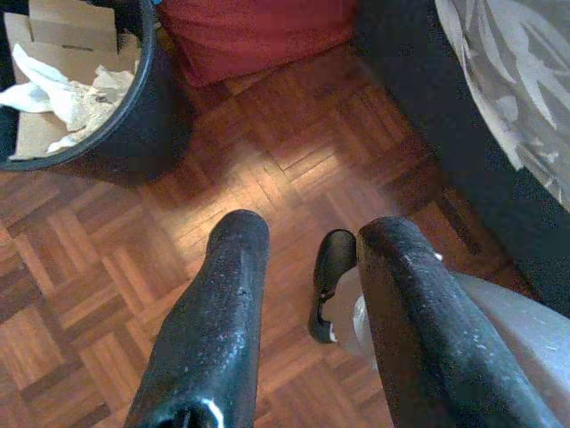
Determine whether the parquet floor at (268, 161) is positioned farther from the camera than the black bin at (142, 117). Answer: yes
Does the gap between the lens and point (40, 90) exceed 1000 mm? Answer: no
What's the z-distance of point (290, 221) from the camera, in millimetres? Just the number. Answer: 643
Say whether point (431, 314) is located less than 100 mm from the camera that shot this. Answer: yes
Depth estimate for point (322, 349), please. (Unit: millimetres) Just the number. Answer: 623
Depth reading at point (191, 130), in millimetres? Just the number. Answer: 662
